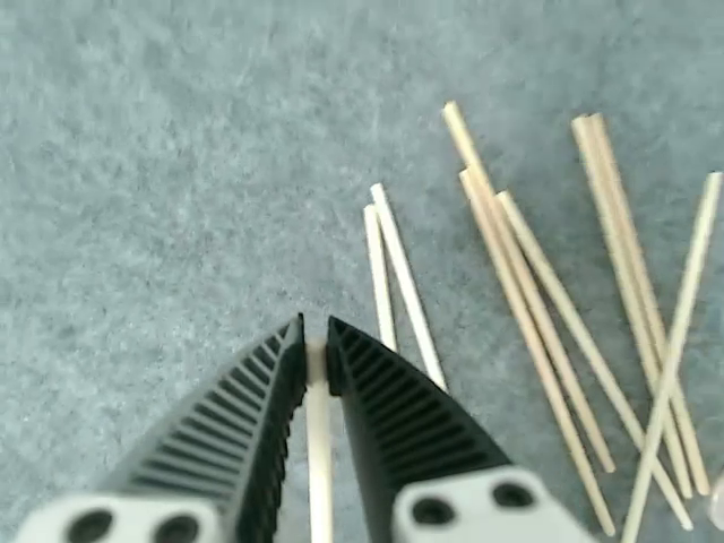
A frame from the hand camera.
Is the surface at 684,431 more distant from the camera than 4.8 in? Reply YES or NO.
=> YES
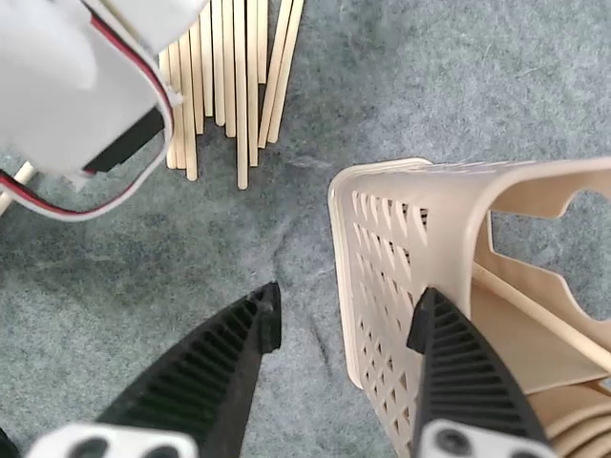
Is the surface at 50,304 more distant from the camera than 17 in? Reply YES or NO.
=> NO
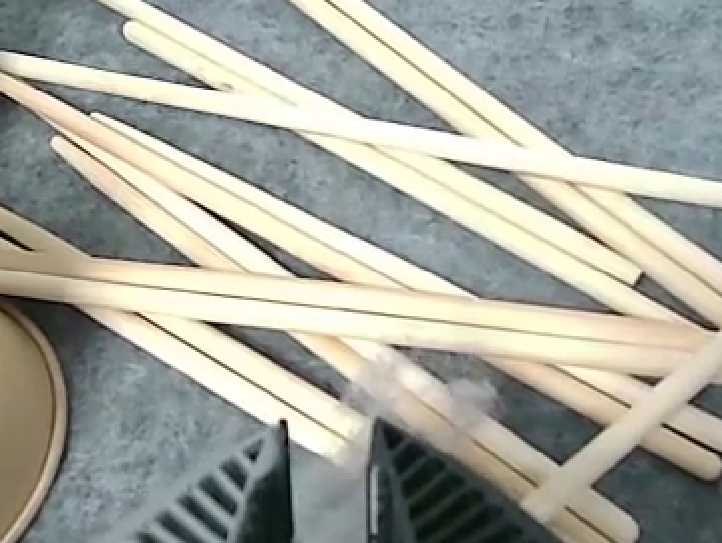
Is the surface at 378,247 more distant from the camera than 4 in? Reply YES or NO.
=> YES
